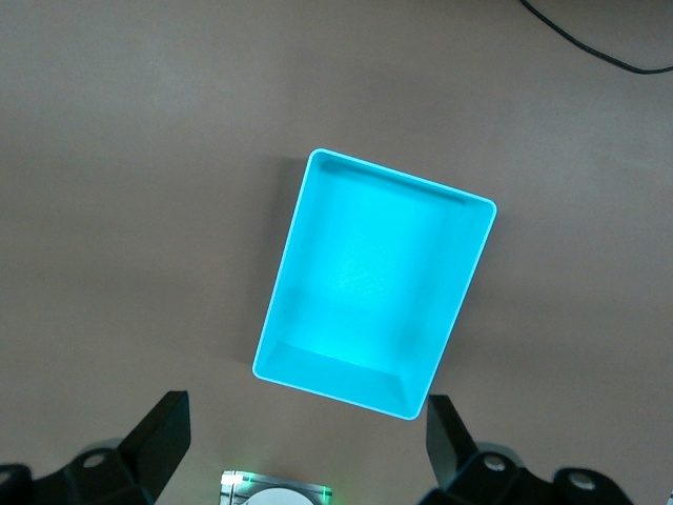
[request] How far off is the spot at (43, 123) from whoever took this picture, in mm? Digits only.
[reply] 588
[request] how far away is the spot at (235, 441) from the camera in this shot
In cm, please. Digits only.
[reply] 70.0
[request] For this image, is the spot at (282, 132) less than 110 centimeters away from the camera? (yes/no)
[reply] yes
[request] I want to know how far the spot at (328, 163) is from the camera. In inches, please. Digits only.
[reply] 23.0
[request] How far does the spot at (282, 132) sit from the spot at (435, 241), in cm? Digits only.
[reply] 27.5
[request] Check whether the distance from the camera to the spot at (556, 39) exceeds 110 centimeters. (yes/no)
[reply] no
